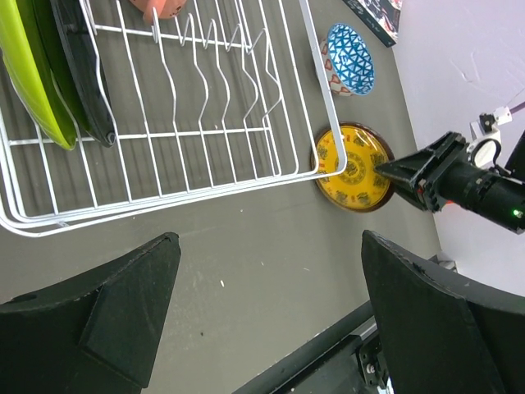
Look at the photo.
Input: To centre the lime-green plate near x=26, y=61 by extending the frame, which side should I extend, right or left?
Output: left
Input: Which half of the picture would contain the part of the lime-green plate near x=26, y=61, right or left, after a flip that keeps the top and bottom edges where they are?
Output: right
